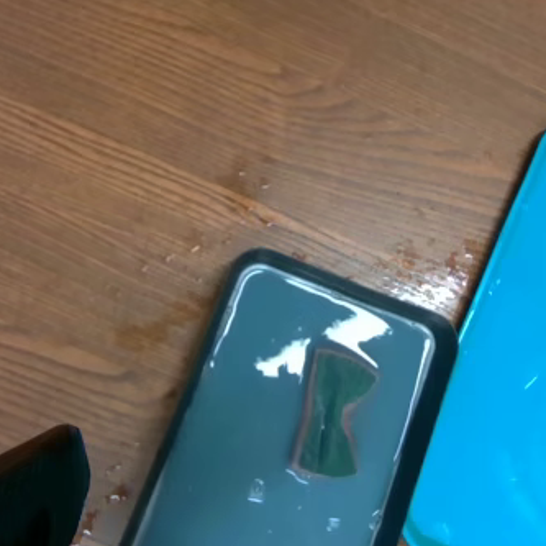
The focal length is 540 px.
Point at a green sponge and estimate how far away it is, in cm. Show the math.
Location: (341, 374)
Edge pixels: (320, 474), (347, 352)
Size in the image = √((347 − 320)² + (474 − 352)²) = 125 px
True size ≈ 9.6 cm
Distance = focal length × true size ÷ size in the image = 540 × 9.6 ÷ 125 = 41.5 cm
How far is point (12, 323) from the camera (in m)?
0.396
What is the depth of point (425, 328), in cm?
44.5
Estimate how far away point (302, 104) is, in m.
0.463
